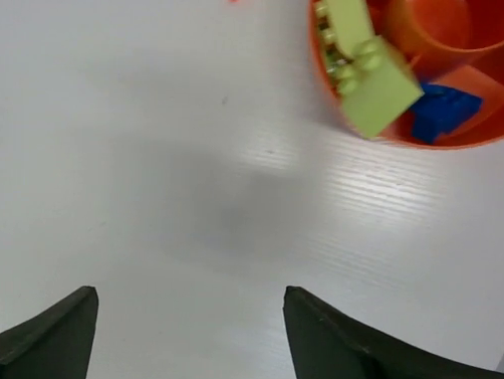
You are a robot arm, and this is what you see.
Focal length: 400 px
If the gripper was sweeping leftward in the camera view to line up with the small blue lego @ (445, 108) and stopped now, which describes its error, stopped short or overshot?
Overshot
For someone looking through this camera's viewfinder, is the small blue lego @ (445, 108) on their left or right?
Right
